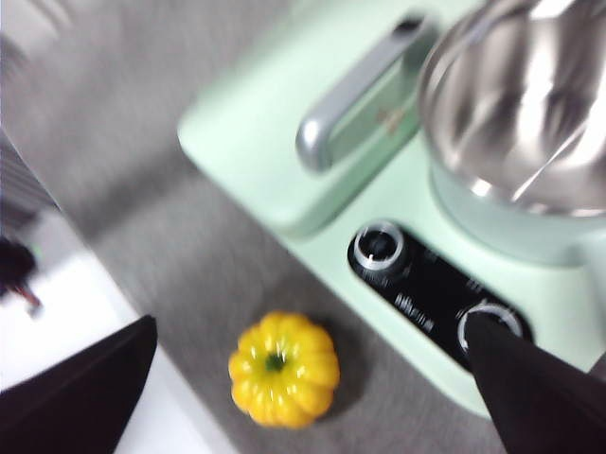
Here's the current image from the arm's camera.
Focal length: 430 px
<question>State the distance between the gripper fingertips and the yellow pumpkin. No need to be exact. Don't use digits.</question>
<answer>one hundred eighty-six millimetres</answer>
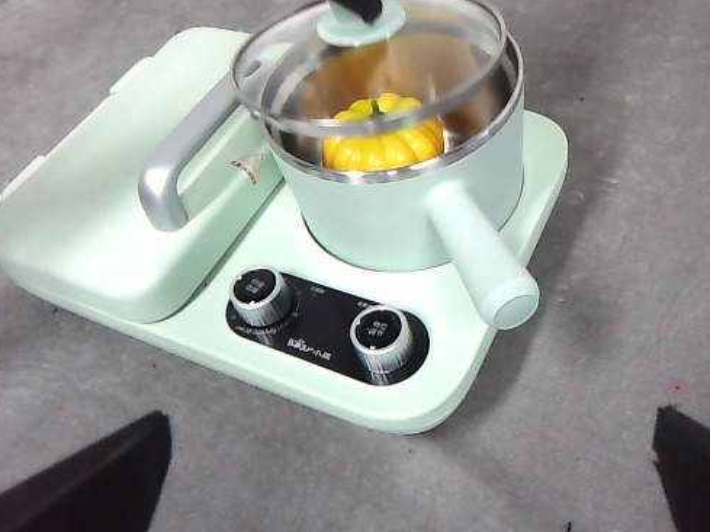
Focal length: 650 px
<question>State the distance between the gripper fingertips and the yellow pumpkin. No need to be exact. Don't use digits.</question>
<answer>two hundred eighty-eight millimetres</answer>
